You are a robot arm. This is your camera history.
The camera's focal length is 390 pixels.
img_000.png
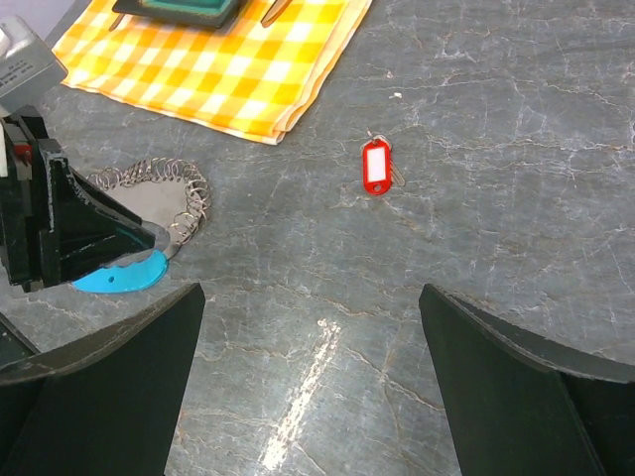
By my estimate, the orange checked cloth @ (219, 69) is 41.7 cm from the camera.
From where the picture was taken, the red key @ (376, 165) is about 31.0 cm away.
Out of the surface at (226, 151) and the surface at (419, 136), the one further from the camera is the surface at (226, 151).
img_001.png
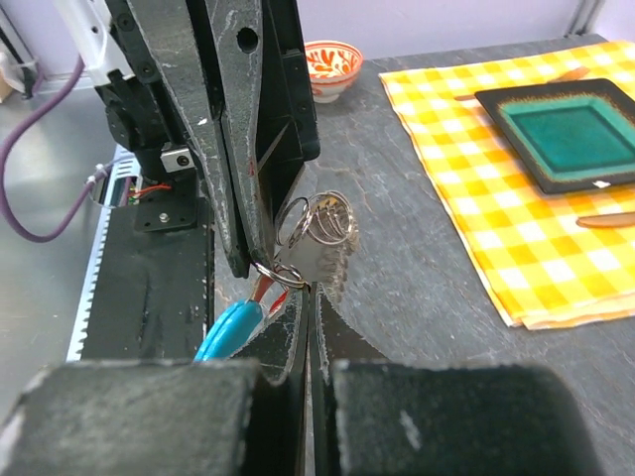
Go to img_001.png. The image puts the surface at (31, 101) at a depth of 63.1 cm.
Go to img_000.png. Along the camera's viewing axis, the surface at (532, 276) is 24.5 cm out.
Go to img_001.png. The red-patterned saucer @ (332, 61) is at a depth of 60.6 cm.
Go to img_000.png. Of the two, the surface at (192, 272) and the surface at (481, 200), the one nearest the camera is the surface at (481, 200).
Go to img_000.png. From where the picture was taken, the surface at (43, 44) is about 19.3 cm away.
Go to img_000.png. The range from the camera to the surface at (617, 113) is 26.5 cm.
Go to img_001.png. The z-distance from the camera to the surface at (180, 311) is 37.9 cm.
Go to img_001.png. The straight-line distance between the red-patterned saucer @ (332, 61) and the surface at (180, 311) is 44.6 cm.
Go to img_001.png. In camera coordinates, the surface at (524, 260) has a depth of 39.6 cm.
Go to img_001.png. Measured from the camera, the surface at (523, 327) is 35.8 cm away.
